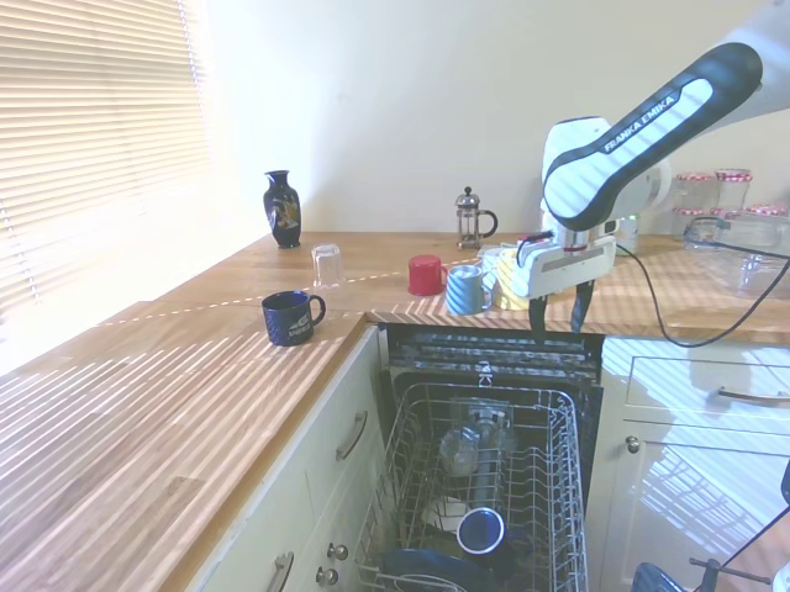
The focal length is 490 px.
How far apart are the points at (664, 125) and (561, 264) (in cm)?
28.7
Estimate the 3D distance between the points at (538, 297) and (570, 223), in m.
0.18
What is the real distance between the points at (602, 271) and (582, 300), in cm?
5.7
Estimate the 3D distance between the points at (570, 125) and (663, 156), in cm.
18.4
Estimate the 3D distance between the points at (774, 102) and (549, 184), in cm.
22.9
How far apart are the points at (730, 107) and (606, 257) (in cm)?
35.7
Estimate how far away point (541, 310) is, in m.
0.78
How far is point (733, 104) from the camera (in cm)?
47.0
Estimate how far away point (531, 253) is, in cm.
72.8
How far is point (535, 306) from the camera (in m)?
0.79
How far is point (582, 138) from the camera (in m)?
0.68
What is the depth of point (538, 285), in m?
0.75
